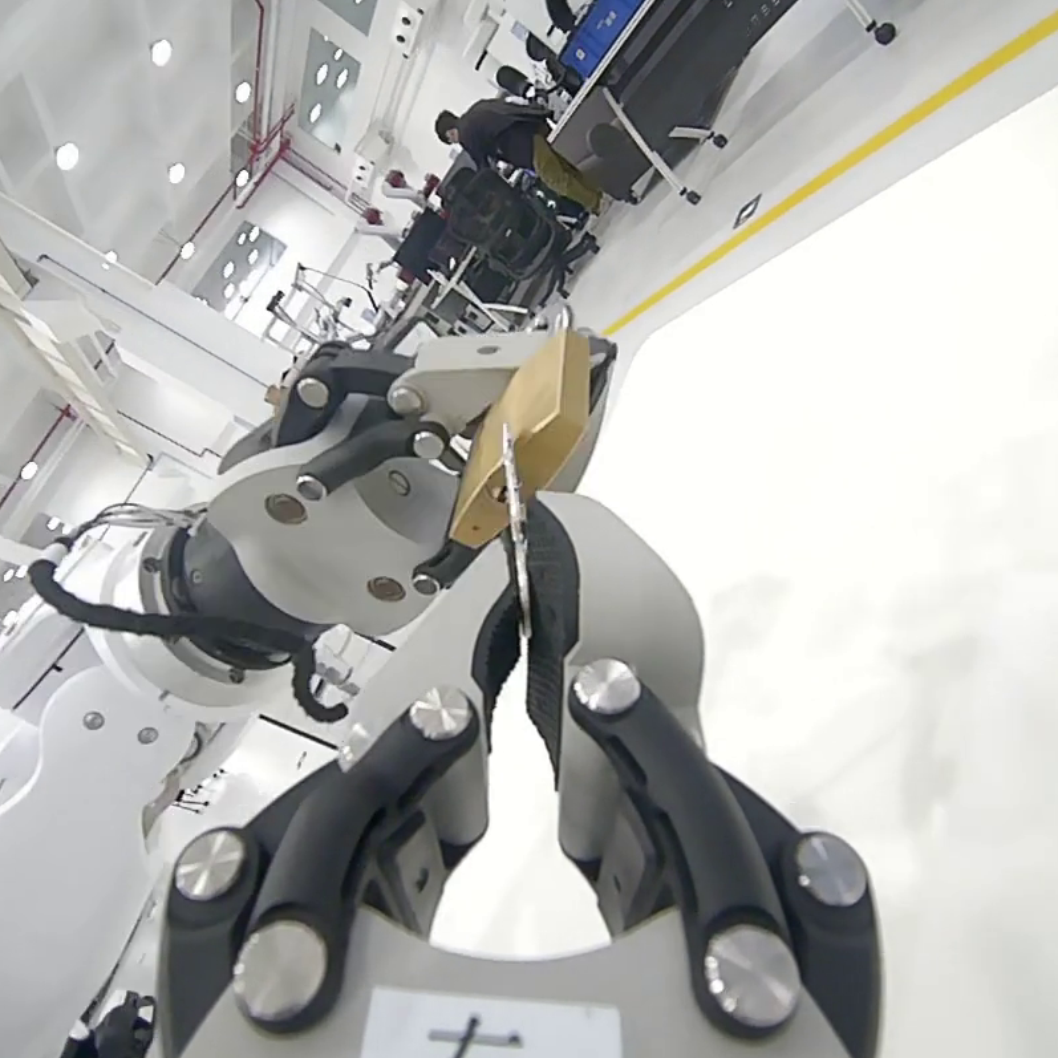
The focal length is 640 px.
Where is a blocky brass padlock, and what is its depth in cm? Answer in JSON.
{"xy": [536, 421], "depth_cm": 12.9}
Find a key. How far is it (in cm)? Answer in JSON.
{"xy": [514, 506], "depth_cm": 11.7}
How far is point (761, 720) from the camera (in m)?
0.288
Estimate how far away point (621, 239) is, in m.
3.692
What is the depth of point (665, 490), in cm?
45.2
